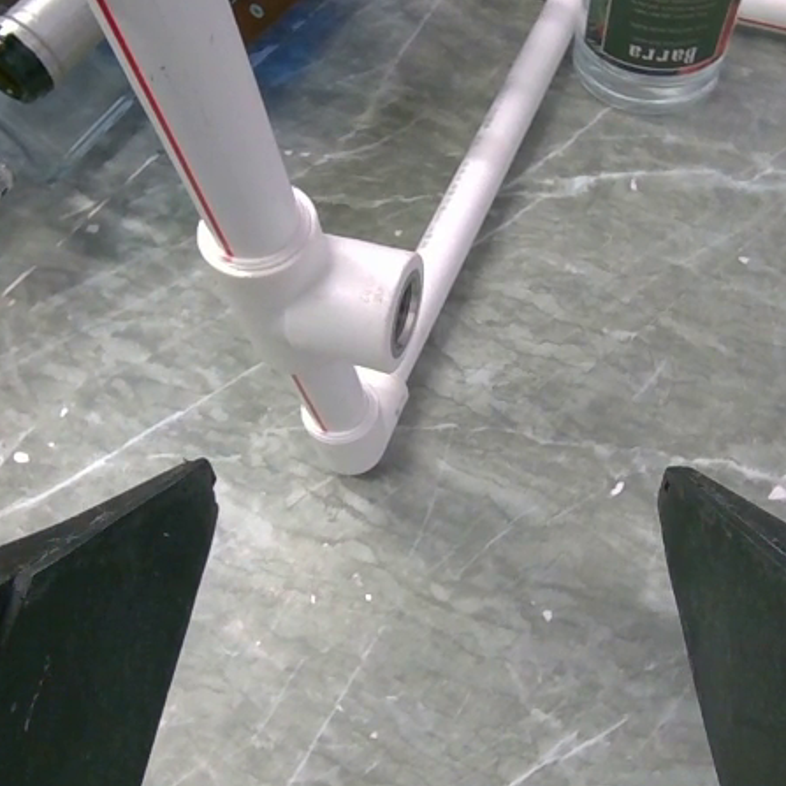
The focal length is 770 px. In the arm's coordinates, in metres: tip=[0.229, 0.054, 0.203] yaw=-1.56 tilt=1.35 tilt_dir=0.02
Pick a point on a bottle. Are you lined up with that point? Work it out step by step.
Bottle: pixel (658, 11)
Where the gripper would land if lowered straight down: (470, 647)
Error right in the picture ≈ 0.104 m
Error up in the picture ≈ 0.313 m
Picture right, in the arm's axes = (cos(yaw), sin(yaw)) = (cos(-1.56), sin(-1.56)) = (0.011, -1.000)
Picture up, in the arm's axes = (-sin(yaw), cos(yaw)) = (1.000, 0.011)
Move = error right × picture right + error up × picture up = 0.104 × (0.011, -1.000) + 0.313 × (1.000, 0.011) = (0.314, -0.101) m
New position = tip + move = (0.229, 0.054) + (0.314, -0.101) = (0.543, -0.047) m
Distance to move = √(0.314² + (-0.101)²) = 0.330 m
Lined up (within 0.02 m)? 0.330 ≥ 0.02, so no
